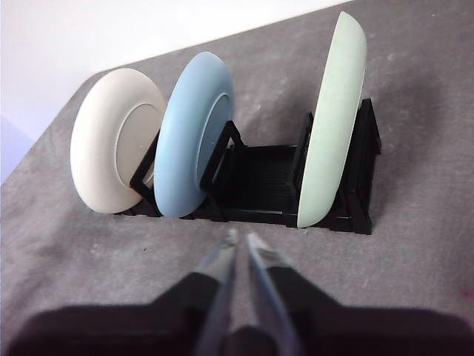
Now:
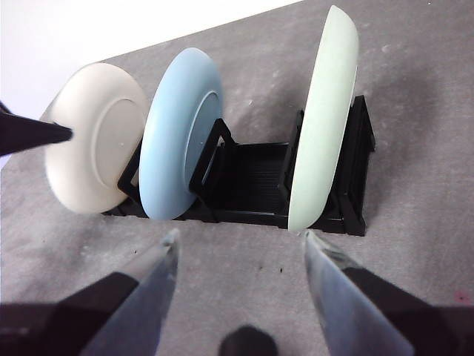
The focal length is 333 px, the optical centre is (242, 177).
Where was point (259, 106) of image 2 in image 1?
[267, 111]
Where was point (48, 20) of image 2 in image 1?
[63, 27]
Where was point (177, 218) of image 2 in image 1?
[186, 217]
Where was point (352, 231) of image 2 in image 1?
[359, 229]
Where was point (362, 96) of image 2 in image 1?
[369, 100]
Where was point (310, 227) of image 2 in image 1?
[318, 225]
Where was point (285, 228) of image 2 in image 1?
[293, 226]
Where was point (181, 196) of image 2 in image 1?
[192, 193]
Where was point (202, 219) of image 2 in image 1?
[211, 218]
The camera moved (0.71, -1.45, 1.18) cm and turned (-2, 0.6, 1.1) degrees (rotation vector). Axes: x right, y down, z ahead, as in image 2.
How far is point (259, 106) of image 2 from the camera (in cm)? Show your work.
In image 1: (267, 111)
Lens distortion: small
Without the rotation = (267, 111) rotated by (2, -0.6, -1.1) degrees = (262, 98)
Parallax in y = 98 - 106 = -8 px, too small to triangulate
Depth ≈ 52.6 cm
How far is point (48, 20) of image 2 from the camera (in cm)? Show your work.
In image 1: (63, 27)
Lens distortion: small
Without the rotation = (63, 27) rotated by (2, -0.6, -1.1) degrees = (52, 15)
Parallax in y = 15 - 20 = -5 px, too small to triangulate
Depth ≈ 84.3 cm
